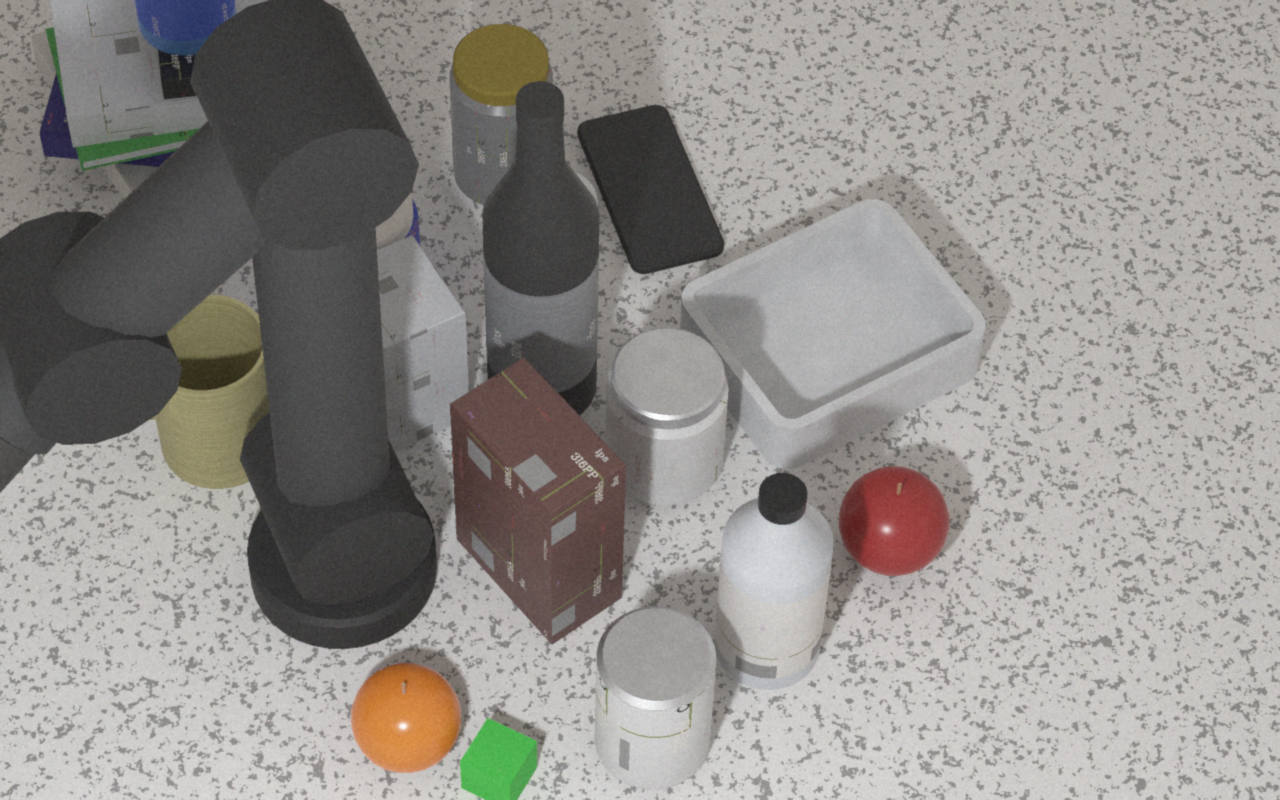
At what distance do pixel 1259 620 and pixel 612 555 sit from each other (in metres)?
0.435

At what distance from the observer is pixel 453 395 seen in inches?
82.37

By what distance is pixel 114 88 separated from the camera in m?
2.160

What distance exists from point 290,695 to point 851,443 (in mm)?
424

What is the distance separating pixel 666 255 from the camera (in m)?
2.200

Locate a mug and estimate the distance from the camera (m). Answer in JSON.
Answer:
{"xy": [219, 415], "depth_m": 2.018}

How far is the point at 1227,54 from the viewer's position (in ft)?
7.655

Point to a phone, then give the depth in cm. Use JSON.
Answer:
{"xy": [650, 189], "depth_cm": 223.5}

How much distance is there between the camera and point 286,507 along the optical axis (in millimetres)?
1937

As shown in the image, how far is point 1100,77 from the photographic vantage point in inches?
91.22

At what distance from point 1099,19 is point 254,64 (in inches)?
35.63

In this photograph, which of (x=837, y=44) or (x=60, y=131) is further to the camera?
(x=837, y=44)

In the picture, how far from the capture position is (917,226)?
2.231 m

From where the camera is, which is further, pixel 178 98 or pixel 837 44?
pixel 837 44

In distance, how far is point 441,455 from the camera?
2.106m

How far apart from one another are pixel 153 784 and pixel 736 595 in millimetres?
390

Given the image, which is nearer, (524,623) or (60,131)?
(524,623)

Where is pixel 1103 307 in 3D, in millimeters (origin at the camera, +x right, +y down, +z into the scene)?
(330, -66, 2192)

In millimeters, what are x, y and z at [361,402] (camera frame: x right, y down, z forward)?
(-167, 2, 1845)
